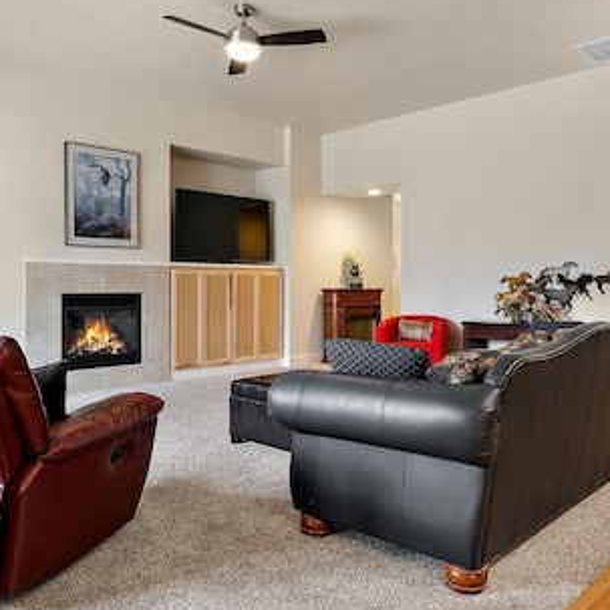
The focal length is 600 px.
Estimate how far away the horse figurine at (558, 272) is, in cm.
558.6
